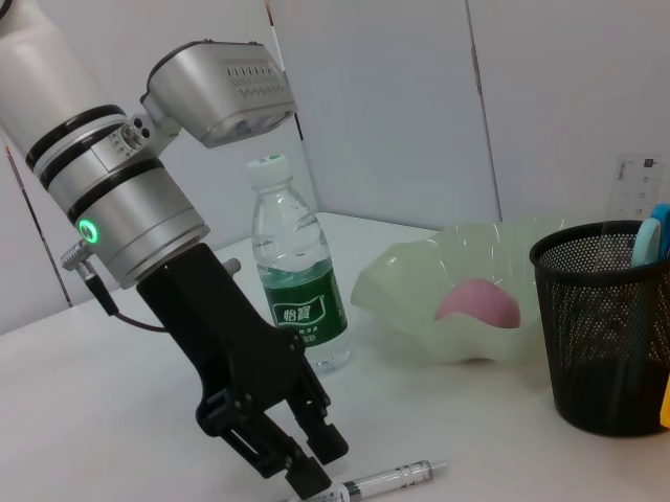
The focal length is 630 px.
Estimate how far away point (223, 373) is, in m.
0.319
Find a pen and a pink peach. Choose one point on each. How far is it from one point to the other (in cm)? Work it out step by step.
Pen: pixel (393, 480), depth ≈ 37.2 cm
Pink peach: pixel (478, 302), depth ≈ 46.8 cm
Offset in the image plane ≈ 12.0 cm
Depth offset = 46.8 − 37.2 = 9.6 cm
Total distance = √(offset in the image plane² + depth offset²) = √(12.0² + 9.6²) = 15.4 cm
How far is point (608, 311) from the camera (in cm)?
34.0
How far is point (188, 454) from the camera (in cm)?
44.9
